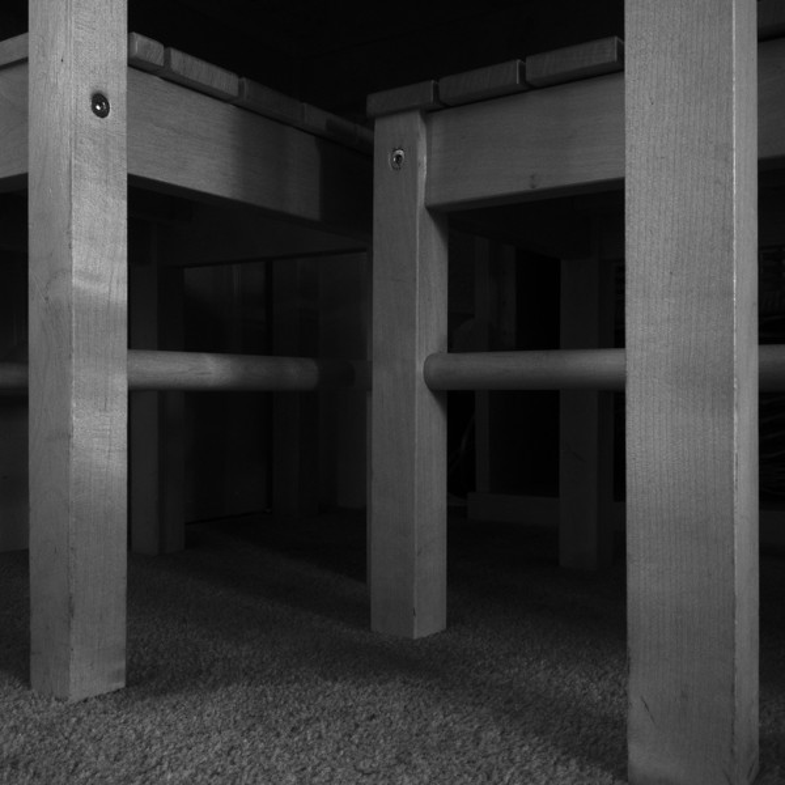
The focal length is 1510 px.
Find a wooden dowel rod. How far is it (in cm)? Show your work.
Pixel: (233, 372)
Edges: (128, 369), (356, 374)
Span in the image = √((356 − 128)² + (374 − 369)²) = 228 px
Physical span ≈ 18.0 cm
Distance from the camera = focal length × physical span / span in the image = 1510 × 18.0 / 228 = 119.2 cm
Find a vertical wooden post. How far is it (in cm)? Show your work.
Pixel: (406, 390)
Edges: (402, 115), (410, 633)
Span in the image = √((410 − 402)² + (633 − 115)²) = 518 px
Physical span ≈ 40.4 cm
Distance from the camera = focal length × physical span / span in the image = 1510 × 40.4 / 518 = 117.8 cm
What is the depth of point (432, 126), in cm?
116.7
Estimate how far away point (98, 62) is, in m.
1.03
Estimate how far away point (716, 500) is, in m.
0.88
